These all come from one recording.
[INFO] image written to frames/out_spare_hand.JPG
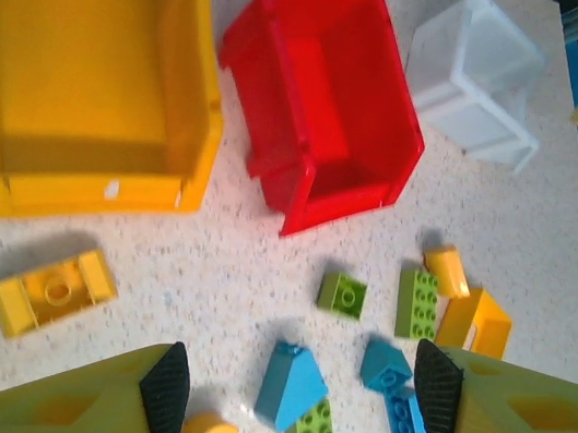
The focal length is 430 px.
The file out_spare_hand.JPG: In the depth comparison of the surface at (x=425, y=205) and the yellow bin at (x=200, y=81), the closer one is the yellow bin at (x=200, y=81).
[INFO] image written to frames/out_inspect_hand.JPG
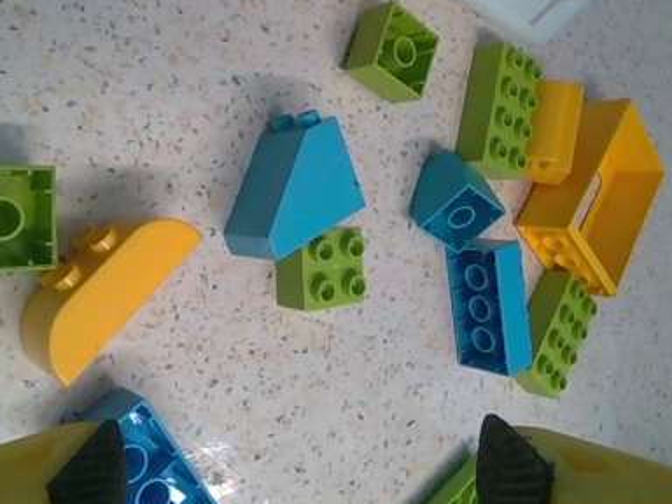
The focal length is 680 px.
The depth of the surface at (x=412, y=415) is thirty-four centimetres.
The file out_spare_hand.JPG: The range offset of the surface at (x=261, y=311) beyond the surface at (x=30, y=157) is seven centimetres.
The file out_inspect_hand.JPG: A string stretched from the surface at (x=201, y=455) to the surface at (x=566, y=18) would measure twenty-six centimetres.
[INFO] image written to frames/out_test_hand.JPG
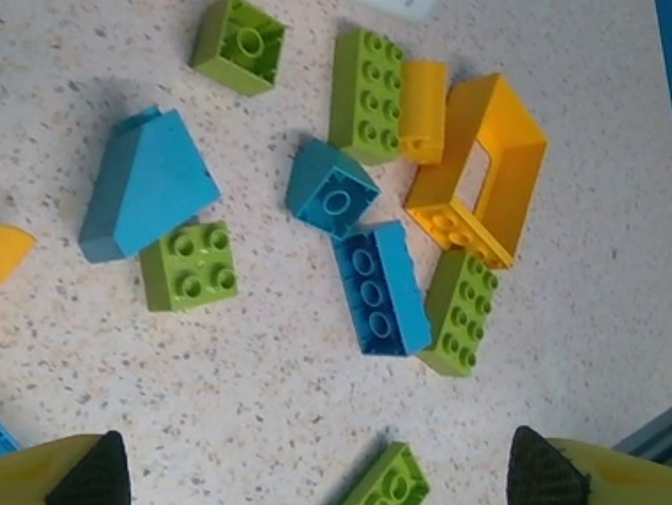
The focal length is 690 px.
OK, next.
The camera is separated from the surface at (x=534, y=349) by forty-six centimetres.
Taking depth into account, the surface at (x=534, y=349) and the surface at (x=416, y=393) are twelve centimetres apart.
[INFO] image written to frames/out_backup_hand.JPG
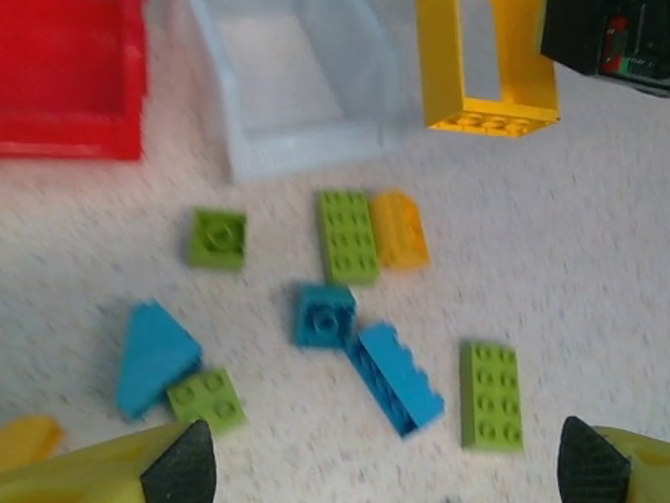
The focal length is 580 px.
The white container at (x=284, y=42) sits forty-seven centimetres from the camera.
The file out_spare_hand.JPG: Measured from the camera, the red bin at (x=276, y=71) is twenty-seven centimetres away.
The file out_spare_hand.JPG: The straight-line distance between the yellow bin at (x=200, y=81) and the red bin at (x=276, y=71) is five centimetres.
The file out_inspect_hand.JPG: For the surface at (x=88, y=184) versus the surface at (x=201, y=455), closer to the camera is the surface at (x=88, y=184).
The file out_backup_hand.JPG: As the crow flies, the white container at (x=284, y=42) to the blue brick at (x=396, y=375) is twenty-nine centimetres.
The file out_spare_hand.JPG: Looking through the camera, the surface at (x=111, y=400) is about seven centimetres away.
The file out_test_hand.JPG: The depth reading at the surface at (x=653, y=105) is sixty-two centimetres.
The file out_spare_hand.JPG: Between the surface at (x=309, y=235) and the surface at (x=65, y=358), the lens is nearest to the surface at (x=65, y=358).
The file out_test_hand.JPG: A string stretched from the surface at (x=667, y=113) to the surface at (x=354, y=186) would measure forty-four centimetres.
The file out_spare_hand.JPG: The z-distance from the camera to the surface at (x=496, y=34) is forty-five centimetres.
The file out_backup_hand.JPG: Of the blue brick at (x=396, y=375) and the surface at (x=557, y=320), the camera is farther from the surface at (x=557, y=320).
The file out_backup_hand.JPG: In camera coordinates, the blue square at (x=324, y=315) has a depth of thirty-four centimetres.
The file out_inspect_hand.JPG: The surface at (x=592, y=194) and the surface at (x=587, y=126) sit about five centimetres from each other.
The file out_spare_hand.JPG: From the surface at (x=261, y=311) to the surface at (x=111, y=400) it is twenty-seven centimetres.
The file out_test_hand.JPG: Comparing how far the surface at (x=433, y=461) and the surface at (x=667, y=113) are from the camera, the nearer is the surface at (x=433, y=461).
